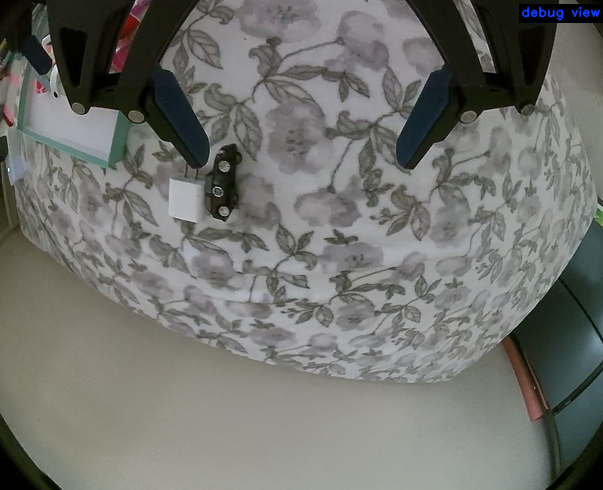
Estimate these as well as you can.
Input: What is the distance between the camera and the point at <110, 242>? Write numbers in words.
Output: twenty-seven centimetres
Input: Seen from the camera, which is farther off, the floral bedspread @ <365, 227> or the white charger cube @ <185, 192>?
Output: the floral bedspread
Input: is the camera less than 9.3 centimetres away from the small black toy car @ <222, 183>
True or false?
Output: false
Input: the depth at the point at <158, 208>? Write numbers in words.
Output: twenty-four centimetres
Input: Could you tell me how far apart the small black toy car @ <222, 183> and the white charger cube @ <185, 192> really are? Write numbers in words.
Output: four centimetres
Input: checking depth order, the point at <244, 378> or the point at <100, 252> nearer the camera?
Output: the point at <100, 252>
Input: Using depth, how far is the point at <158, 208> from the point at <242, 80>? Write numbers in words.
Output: seventeen centimetres
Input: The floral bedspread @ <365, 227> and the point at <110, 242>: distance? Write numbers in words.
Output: thirty-five centimetres
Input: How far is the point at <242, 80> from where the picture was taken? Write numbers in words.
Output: seventeen centimetres
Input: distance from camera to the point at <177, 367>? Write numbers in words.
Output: thirty-five centimetres
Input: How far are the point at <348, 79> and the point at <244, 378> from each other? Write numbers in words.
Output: forty-nine centimetres
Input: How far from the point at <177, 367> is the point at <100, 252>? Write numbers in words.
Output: twenty-four centimetres
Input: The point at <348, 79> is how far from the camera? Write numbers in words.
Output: seventeen centimetres
